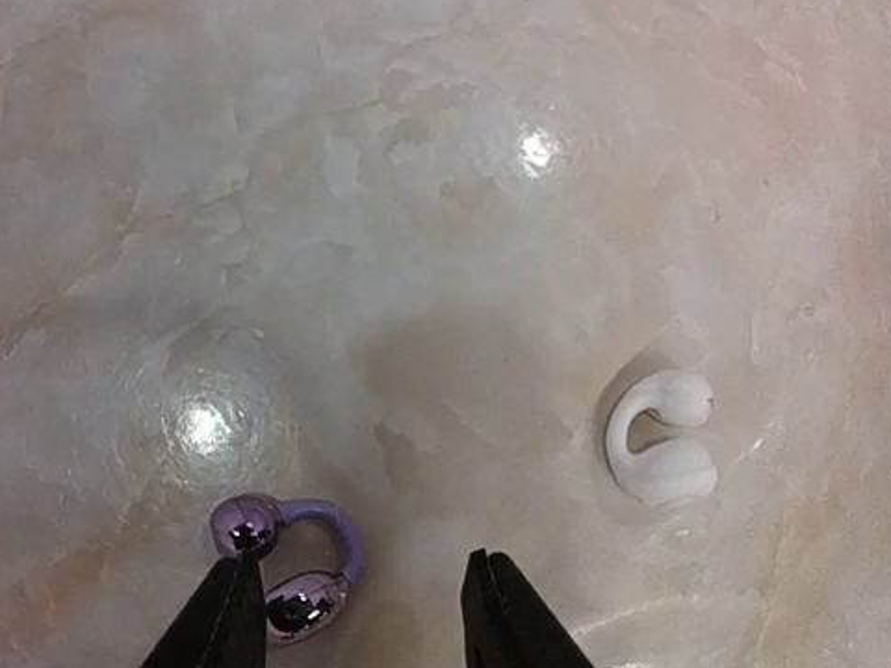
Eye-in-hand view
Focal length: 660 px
If the robot shifts sideways to the camera's right, does it go away from or toward the small shiny purple earbud at (x=305, y=602)?
1) away from
2) toward
=> 1)
Which way, right or left in the image, would the small shiny purple earbud at (x=305, y=602) be shoved if the white earbud at (x=672, y=472) were pushed straight into it?
1) left
2) right
=> 1)
To move the white earbud at (x=672, y=472) to the centre of the picture, should it be slid right or left?
1) left
2) right
=> 1)
